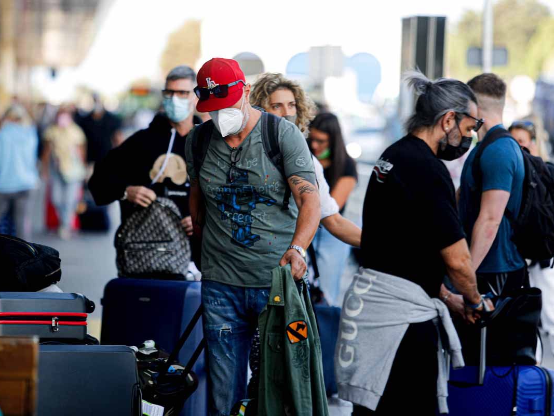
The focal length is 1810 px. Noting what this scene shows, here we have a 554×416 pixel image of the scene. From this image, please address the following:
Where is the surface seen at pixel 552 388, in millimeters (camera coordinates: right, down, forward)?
(1315, 858, 8621)

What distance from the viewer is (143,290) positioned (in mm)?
9787

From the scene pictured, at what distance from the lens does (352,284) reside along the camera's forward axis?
8.01 meters

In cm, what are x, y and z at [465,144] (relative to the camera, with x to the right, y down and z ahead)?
(83, -28, 796)

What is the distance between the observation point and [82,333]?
8.05m

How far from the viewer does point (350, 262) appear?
21284 mm

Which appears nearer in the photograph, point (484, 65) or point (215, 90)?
point (215, 90)

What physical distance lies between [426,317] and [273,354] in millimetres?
765

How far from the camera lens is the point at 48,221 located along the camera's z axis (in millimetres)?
31238

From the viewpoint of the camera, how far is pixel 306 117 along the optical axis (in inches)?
396

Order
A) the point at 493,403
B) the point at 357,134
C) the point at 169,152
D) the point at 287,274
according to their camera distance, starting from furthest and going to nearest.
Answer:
the point at 357,134 > the point at 169,152 > the point at 493,403 > the point at 287,274

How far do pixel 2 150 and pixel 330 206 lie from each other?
51.3 feet

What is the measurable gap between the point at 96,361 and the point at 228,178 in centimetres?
106

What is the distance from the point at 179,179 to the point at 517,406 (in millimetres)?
2999

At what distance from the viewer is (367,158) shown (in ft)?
140

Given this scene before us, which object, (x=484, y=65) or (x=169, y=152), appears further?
(x=484, y=65)

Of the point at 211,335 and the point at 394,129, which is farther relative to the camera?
the point at 394,129

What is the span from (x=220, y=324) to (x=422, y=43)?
349 inches

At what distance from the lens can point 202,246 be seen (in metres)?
8.37

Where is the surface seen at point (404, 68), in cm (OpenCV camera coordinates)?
(118, -129, 1666)

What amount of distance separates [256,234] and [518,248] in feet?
6.63

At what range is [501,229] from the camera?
9.33 metres

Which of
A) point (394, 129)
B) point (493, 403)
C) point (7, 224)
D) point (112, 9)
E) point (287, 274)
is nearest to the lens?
point (287, 274)
